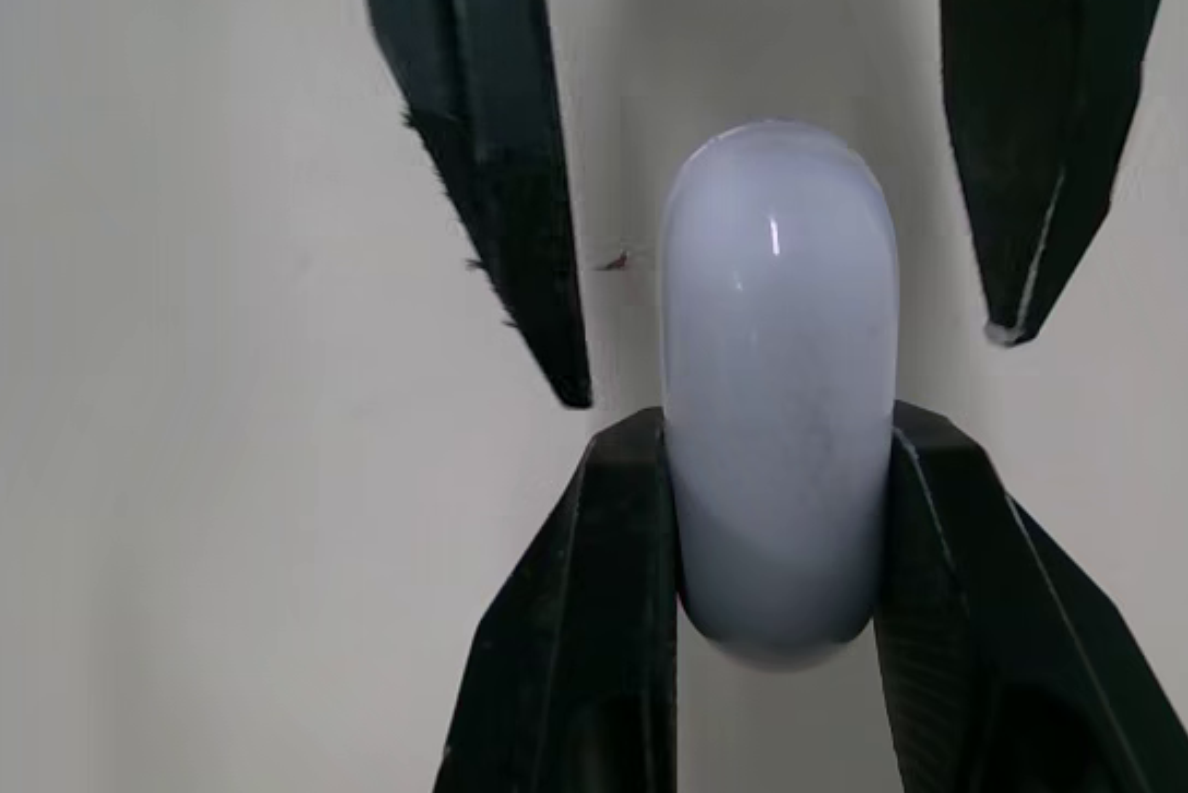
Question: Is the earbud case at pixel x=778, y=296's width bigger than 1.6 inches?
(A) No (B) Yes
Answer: (A) No

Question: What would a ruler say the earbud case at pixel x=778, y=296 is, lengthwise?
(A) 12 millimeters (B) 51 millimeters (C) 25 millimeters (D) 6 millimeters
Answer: (B) 51 millimeters

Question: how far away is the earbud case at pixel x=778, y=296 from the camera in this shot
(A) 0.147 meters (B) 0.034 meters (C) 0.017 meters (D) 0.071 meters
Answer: (D) 0.071 meters

